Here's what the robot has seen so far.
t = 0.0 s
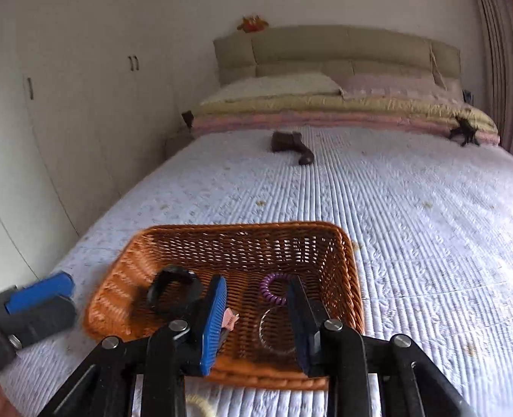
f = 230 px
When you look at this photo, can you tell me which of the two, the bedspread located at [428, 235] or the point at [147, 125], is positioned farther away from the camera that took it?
point at [147, 125]

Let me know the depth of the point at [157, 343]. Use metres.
0.065

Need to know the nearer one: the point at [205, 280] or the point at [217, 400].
point at [217, 400]

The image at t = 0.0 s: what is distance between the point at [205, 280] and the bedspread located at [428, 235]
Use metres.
0.362

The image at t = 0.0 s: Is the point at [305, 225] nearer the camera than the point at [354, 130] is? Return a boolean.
true

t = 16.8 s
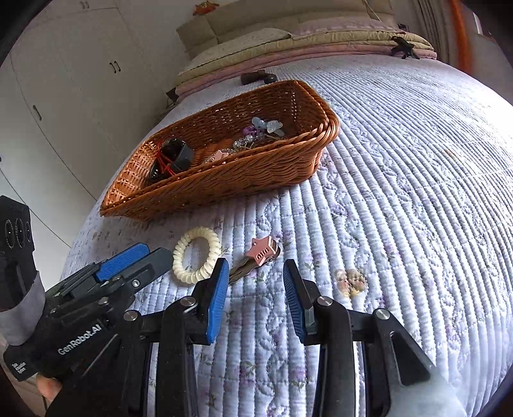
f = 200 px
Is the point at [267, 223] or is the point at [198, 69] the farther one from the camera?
point at [198, 69]

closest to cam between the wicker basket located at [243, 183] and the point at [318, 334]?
point at [318, 334]

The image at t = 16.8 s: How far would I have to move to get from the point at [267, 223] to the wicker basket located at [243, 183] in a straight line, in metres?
0.042

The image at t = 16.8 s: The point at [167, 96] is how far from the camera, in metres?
1.680

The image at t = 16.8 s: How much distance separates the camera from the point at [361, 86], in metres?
0.326

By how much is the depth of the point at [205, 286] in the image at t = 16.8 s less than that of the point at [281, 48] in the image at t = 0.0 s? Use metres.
1.227

